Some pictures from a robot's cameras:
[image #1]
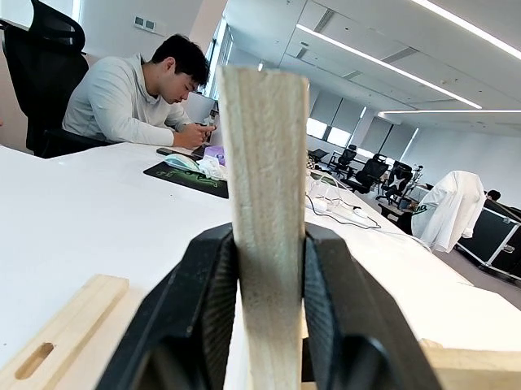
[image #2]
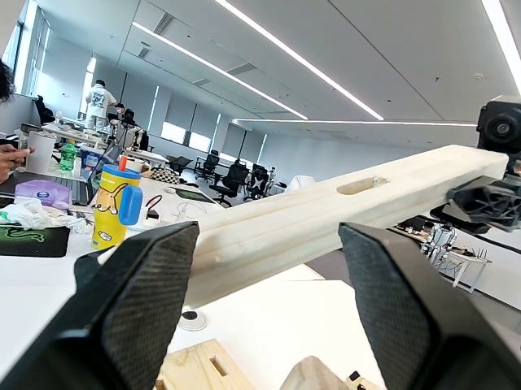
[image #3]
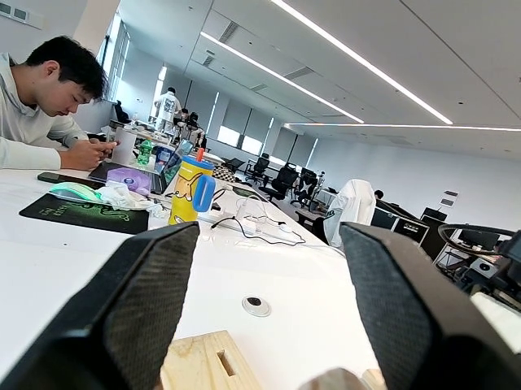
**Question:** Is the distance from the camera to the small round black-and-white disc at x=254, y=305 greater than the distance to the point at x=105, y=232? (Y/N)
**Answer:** N.

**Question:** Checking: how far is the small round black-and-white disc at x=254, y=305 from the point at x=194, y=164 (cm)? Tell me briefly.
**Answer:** 37.8 centimetres

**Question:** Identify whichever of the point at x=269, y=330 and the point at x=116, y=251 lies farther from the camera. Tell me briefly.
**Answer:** The point at x=269, y=330 is more distant.

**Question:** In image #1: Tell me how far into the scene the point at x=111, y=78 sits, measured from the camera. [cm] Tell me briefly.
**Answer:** Its depth is about 91.2 centimetres.

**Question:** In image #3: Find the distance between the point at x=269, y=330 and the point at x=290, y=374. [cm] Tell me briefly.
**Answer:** I get 8.2 centimetres.

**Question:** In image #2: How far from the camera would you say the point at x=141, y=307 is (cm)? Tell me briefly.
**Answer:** The depth is 6.1 centimetres.

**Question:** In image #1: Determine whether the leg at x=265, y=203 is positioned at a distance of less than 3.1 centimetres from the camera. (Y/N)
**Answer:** N.

